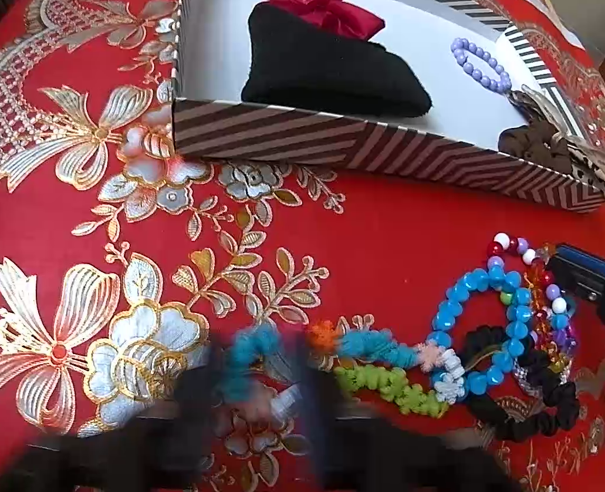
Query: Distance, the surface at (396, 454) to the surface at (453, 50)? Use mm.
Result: About 316 millimeters apart.
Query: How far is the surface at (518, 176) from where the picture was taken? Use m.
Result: About 0.183 meters from the camera.
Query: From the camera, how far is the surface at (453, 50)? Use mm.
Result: About 268 millimeters from the camera.
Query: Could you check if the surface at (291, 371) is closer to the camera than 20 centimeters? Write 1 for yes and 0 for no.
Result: 1
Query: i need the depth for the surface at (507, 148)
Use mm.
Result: The camera is 212 millimeters from the surface at (507, 148).
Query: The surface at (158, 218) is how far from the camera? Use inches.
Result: Approximately 5.5 inches.
